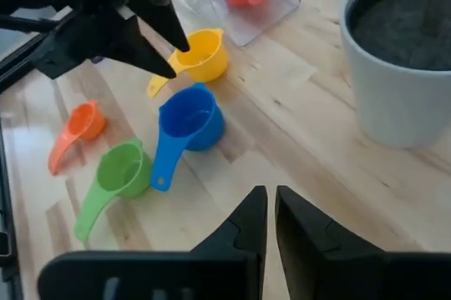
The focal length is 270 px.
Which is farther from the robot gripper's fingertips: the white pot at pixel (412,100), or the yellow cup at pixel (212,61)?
The yellow cup.
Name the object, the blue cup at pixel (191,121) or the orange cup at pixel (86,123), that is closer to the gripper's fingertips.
The blue cup.
